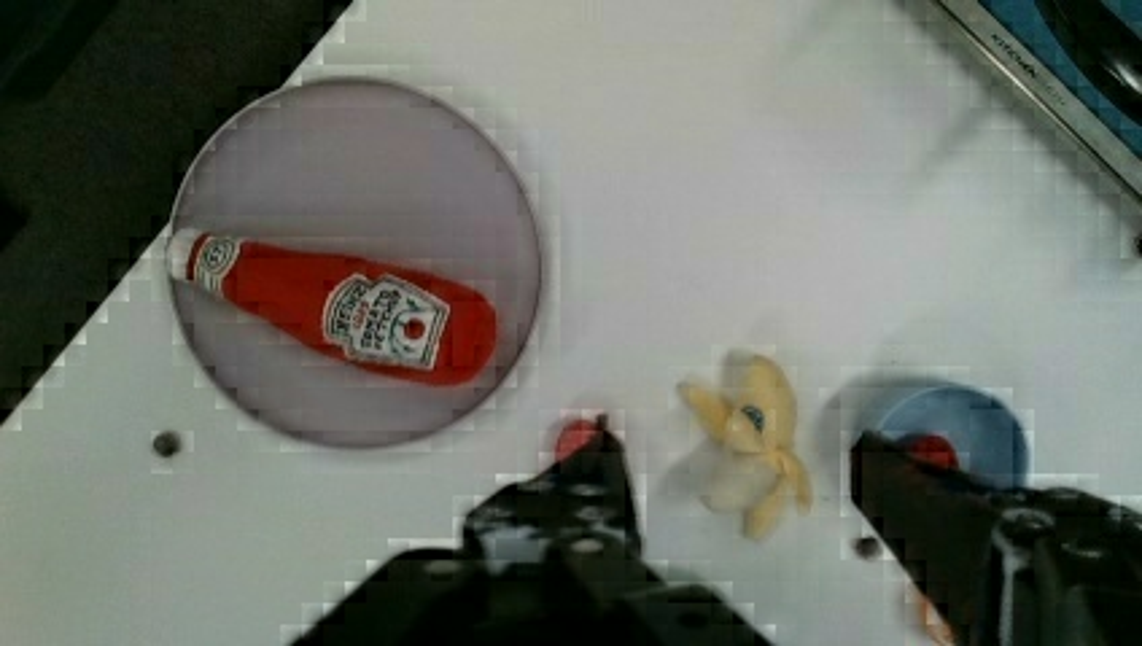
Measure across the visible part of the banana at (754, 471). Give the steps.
Real span ≈ 11.7 cm
Edge pixels: (729, 365), (768, 530)
Span in pixels = sqrt((768 - 729)^2 + (530 - 365)^2) = 170 px
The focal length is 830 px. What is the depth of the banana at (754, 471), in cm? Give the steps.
Distance = focal length * real span / span in pixels = 830 * 11.7 / 170 = 57.1 cm
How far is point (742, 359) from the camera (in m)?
0.580
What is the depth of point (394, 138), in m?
0.558
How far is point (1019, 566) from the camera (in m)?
0.119
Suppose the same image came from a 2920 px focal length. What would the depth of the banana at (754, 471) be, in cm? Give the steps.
Distance = focal length * real span / span in pixels = 2920 * 11.7 / 170 = 201.0 cm
